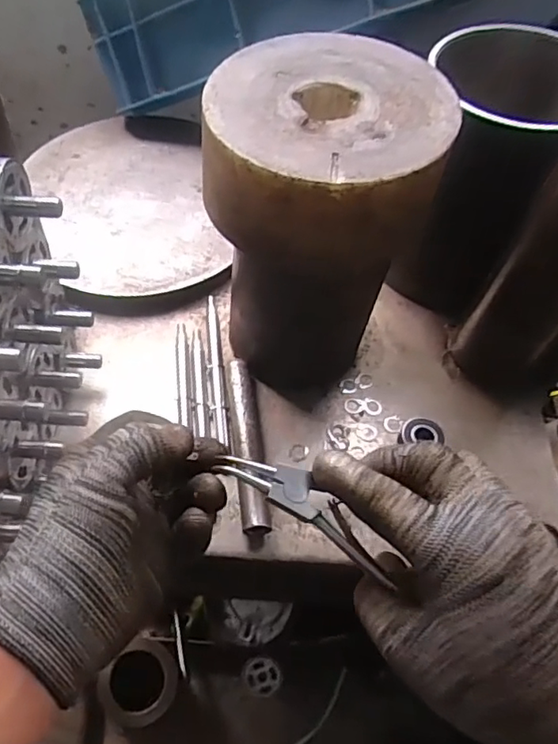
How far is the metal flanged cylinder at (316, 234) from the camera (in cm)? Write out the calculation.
Edges: (325, 33), (325, 385)
Real size ≈ 25.9 cm
Size in the image = 385 - 33 = 352 px
Focal length ≈ 580 px
Depth = focal length · real size / size in the image = 580 · 25.9 / 352 = 42.7 cm
